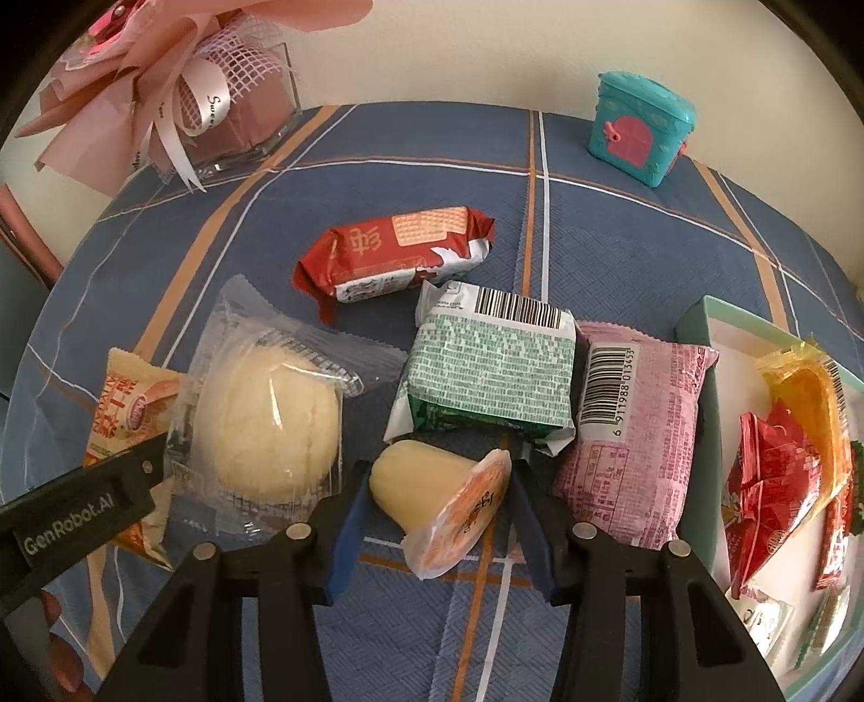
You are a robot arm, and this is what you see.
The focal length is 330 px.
Question: What's the camera's distance to the green packet at pixel x=485, y=372? (in inches) No need to be exact. Say it as you would aloud.
Answer: four inches

Question: What's the grasp width for the green packet at pixel x=485, y=372? (in inches) No need to be exact. Say it as you would aloud.
Answer: two inches

Question: Please tell me whether the red biscuit packet at pixel x=395, y=253 or the pink packet at pixel x=637, y=432 is farther from the camera.
Answer: the red biscuit packet

Question: Farther one, the pale yellow jelly cup or the pale green tray?
Answer: the pale green tray

Question: So how far is the pink packet at pixel x=637, y=432 from the pale green tray at pixel x=695, y=335? (in inches) No need to be exact. Say it as you would aloud.
Answer: three inches

Question: Where along the depth axis is the teal toy box, counting from the camera? (in inches) No need to be exact. Say it as you would aloud.
Answer: six inches

